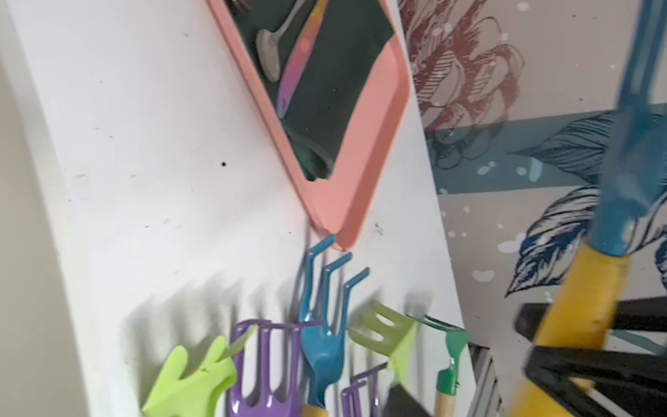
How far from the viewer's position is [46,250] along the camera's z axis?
12.9cm

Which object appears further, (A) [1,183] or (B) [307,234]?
(B) [307,234]

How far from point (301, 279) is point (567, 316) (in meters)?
0.185

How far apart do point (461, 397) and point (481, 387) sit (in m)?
0.089

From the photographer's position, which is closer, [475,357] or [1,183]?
[1,183]

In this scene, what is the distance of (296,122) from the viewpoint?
0.386 metres

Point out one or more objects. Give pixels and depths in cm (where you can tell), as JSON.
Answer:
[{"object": "rake", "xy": [654, 121]}, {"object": "white storage box", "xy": [28, 152], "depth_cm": 12.0}]

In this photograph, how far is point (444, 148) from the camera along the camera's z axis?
2.521 feet

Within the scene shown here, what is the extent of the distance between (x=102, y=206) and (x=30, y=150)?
0.118 meters

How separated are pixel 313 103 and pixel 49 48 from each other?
23.6 centimetres

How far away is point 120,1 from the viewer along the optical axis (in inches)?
9.65

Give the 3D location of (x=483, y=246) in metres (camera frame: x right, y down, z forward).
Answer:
(0.191, 0.042, 0.801)

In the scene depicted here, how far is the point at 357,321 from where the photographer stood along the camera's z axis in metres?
0.483

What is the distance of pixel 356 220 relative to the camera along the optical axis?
1.532ft

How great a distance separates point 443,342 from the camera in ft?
2.212

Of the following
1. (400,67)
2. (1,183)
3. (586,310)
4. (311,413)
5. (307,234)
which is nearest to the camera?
(1,183)

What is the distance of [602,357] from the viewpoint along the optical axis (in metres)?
0.262

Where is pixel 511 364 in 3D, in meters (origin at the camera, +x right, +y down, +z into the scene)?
(0.228, 0.194, 0.849)
